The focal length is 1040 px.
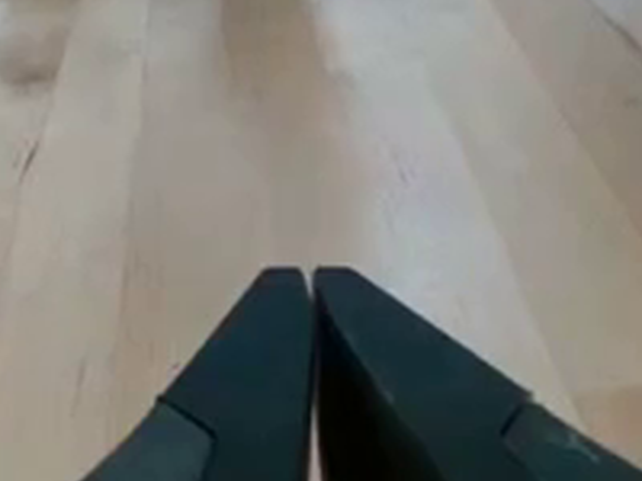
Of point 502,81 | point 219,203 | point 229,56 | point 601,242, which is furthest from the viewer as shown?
point 229,56

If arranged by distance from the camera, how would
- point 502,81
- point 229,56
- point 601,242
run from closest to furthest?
point 601,242, point 502,81, point 229,56

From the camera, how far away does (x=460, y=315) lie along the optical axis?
357 millimetres

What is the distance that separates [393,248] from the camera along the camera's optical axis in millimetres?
391

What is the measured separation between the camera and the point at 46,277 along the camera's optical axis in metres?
0.400

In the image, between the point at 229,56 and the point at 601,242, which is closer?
the point at 601,242

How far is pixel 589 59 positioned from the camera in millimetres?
498

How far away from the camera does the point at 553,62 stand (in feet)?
1.635

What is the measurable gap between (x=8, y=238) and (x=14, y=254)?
0.013 meters

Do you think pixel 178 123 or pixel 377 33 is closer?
pixel 178 123

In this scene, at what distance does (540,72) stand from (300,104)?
113 mm

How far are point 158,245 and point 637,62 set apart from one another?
0.239m

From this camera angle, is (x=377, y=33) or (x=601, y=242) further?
(x=377, y=33)

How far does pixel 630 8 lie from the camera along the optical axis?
0.538 m

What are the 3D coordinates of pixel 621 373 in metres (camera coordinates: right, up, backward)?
(0.089, -0.039, -0.328)

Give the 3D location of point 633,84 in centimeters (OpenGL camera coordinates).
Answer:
(13.8, 7.0, -47.2)

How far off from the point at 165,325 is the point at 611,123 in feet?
0.684

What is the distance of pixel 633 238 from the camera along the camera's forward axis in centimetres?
38.2

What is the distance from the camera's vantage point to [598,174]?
0.416m

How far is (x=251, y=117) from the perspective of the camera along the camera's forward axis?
0.488 meters

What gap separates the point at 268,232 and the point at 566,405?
0.455 feet

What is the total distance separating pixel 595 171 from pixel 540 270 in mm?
68

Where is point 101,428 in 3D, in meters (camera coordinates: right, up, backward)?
(-0.070, -0.059, -0.330)
